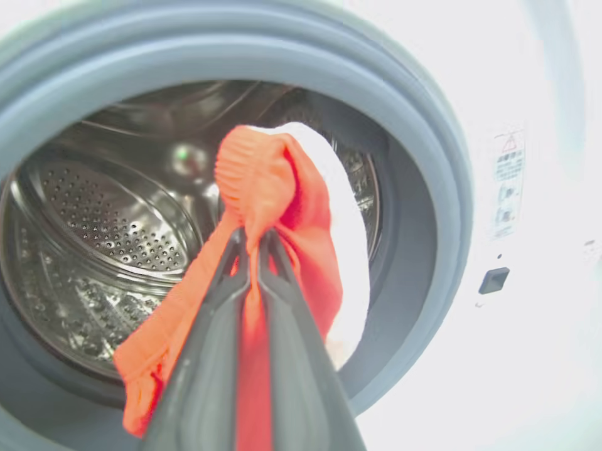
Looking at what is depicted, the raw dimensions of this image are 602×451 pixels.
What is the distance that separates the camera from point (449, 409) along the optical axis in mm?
319

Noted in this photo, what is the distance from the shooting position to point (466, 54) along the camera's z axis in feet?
0.510

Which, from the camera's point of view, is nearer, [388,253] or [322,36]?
[322,36]

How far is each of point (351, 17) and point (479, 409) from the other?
1.222 ft

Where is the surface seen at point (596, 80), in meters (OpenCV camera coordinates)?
(0.159, -0.078, 0.177)

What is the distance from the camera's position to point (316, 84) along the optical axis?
13.8 centimetres

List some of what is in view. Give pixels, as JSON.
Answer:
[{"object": "cloth", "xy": [262, 182]}, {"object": "steel drum", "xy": [112, 238]}]

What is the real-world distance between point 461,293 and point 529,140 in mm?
118

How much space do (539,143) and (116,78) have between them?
9.28 inches

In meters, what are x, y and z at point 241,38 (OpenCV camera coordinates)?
(-0.023, -0.072, 0.115)

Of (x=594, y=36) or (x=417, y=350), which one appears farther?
(x=417, y=350)

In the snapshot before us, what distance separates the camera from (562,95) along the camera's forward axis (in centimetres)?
18.6

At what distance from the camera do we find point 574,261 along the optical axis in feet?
0.814

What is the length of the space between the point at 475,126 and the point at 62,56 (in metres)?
0.198

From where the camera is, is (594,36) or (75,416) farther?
(75,416)

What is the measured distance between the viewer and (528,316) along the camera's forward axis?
278 mm

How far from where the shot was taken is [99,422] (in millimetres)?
218

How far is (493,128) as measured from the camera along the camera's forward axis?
0.608ft
